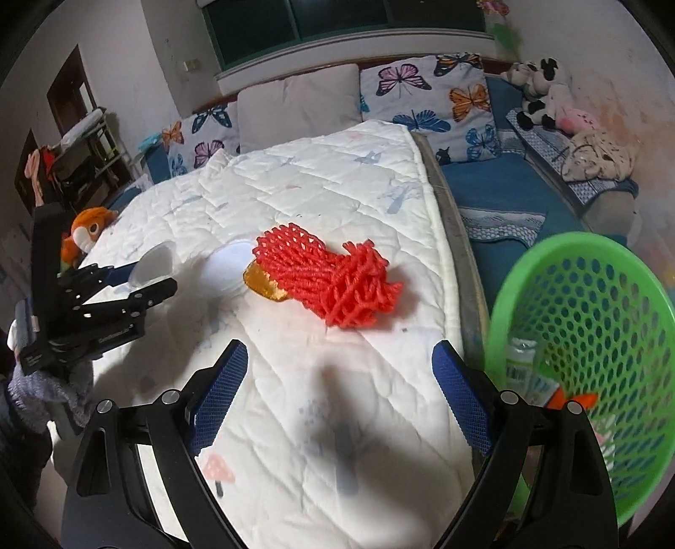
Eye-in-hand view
How far away from the viewer does point x=510, y=84 sit? Roughly is fine.
75 centimetres
Now determine: point x=230, y=159 or point x=467, y=166, which is farther from the camera?
Point x=467, y=166
the camera and point x=259, y=395 more than 30 centimetres apart?
Nope
